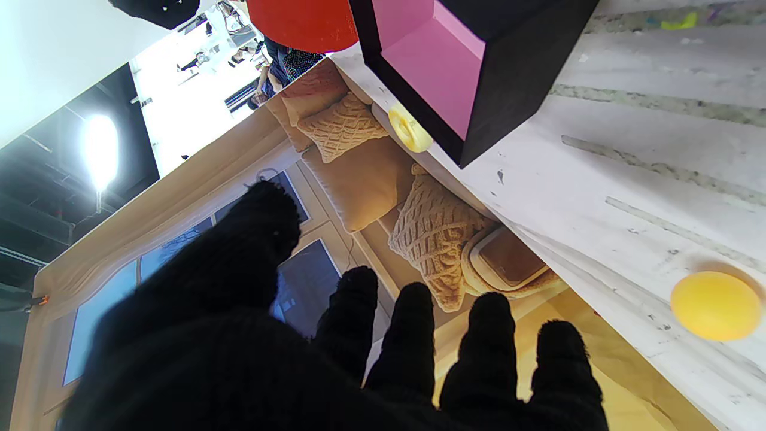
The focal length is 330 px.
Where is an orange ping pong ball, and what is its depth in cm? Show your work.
Location: (715, 305)
Edge pixels: (709, 340), (723, 272)
Apparent size = sqrt((723 - 709)^2 + (340 - 272)^2) = 69 px
Real size: about 4.1 cm
Depth = focal length * real size / apparent size = 330 * 4.1 / 69 = 19.6 cm
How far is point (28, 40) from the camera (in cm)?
82.0
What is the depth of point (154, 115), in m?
3.948
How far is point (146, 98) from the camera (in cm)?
394.6
